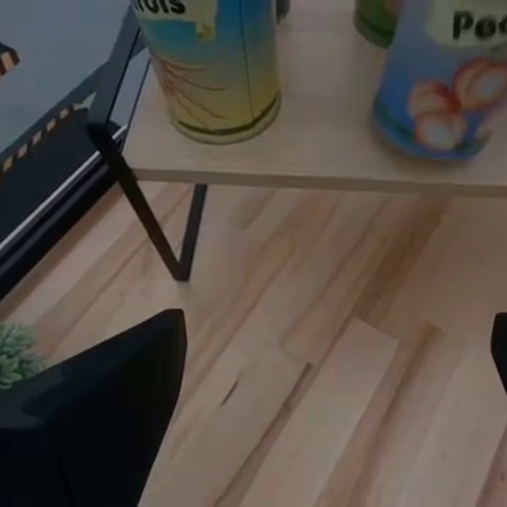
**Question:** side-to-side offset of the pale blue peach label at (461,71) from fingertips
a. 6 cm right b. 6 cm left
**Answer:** a

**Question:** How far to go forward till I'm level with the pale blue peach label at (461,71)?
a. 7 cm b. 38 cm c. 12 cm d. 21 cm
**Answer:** c

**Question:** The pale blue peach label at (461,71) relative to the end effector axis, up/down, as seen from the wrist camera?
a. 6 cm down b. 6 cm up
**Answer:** b

